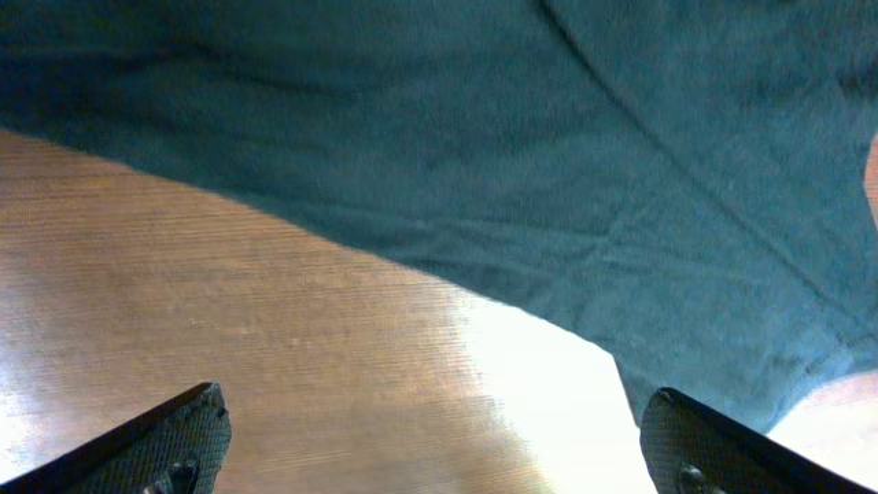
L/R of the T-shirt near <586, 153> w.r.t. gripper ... right
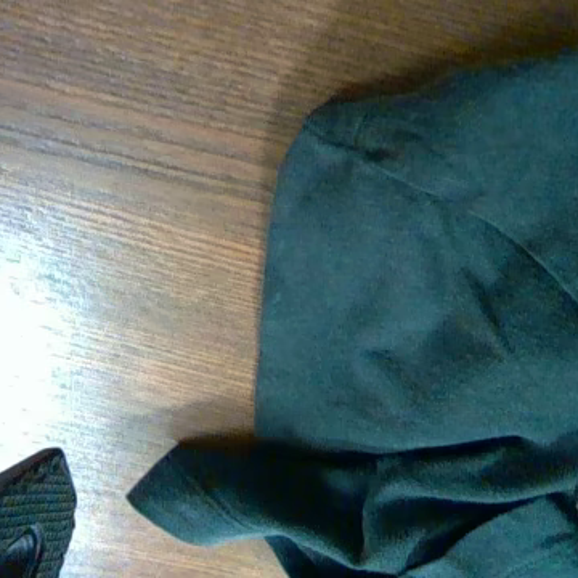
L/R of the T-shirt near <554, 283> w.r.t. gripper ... right
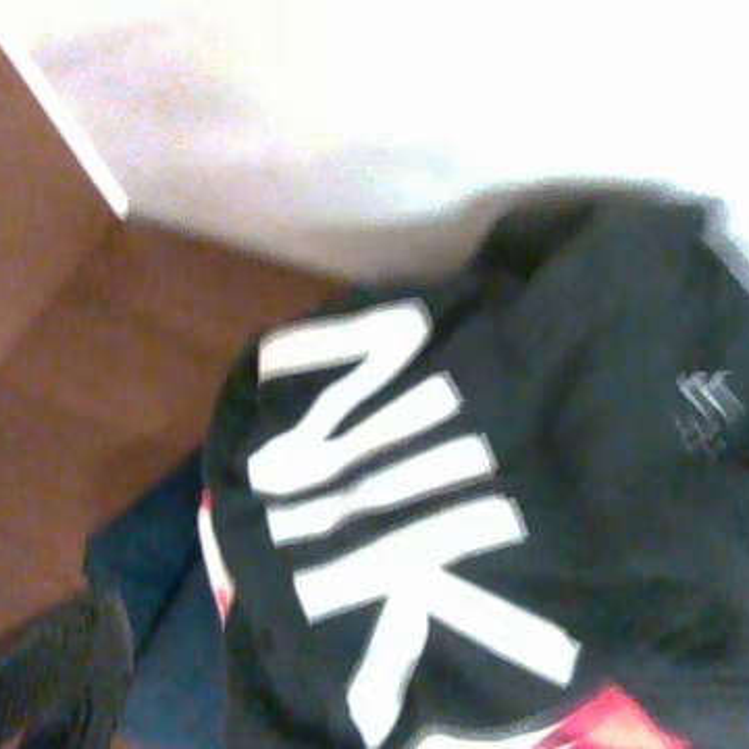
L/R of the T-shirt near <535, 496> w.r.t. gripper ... right
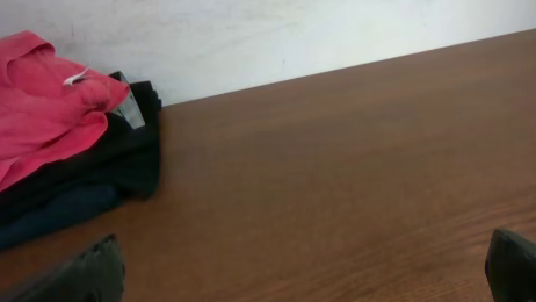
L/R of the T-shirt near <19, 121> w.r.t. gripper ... left
